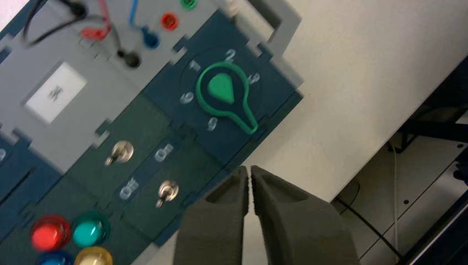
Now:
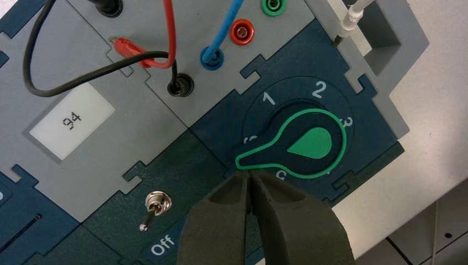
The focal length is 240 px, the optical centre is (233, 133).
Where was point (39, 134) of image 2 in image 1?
[33, 105]
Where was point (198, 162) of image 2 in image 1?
[150, 116]
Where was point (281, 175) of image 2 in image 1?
[213, 121]
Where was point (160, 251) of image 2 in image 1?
[128, 192]
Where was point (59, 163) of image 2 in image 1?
[47, 126]
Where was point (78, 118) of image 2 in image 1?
[60, 90]
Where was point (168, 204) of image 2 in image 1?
[131, 152]
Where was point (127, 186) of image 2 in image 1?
[99, 139]
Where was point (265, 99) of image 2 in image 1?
[193, 65]
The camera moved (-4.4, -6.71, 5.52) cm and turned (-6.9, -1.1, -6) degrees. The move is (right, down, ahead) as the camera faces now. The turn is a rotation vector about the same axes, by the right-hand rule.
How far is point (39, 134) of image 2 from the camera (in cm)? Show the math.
In image 1: (33, 105)
Lens distortion: small
Without the rotation = (33, 105) rotated by (6.9, 1.1, 6) degrees = (41, 55)
Shift in y = 55 - 134 = -79 px
Pixels from centre = 55 - 133 = -78 px
Depth = (focal length · move down - pixels from centre · move ahead) / shift = (240 · (-6.71) - (-78) · 5.52) / (-79) = (-1610.4 - (-430.56)) / (-79) = -1179.84 / (-79) = 14.9 cm
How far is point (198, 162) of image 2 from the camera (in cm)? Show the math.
In image 1: (150, 116)
Lens distortion: small
Without the rotation = (150, 116) rotated by (6.9, 1.1, 6) degrees = (157, 78)
Shift in y = 78 - 162 = -84 px
Pixels from centre = 78 - 133 = -55 px
Depth = (focal length · move down - pixels from centre · move ahead) / shift = (240 · (-6.71) - (-55) · 5.52) / (-84) = (-1610.4 - (-303.6)) / (-84) = -1306.8 / (-84) = 15.6 cm
